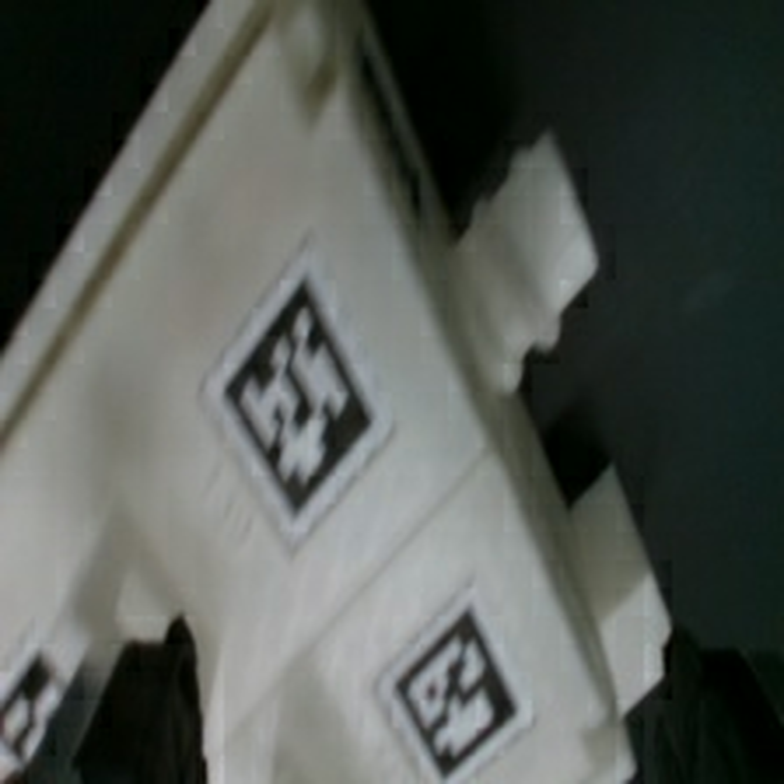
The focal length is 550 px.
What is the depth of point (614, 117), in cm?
14.3
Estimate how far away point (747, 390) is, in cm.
16.5
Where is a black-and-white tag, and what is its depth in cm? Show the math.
Location: (295, 397)
Edges: (226, 431), (366, 366)
Size in the image = sqrt((366 - 226)**2 + (431 - 366)**2) = 154 px
Actual size ~ 2.8 cm
Distance from the camera = focal length * actual size / size in the image = 550 * 2.8 / 154 = 10.0 cm
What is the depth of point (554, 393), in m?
0.164
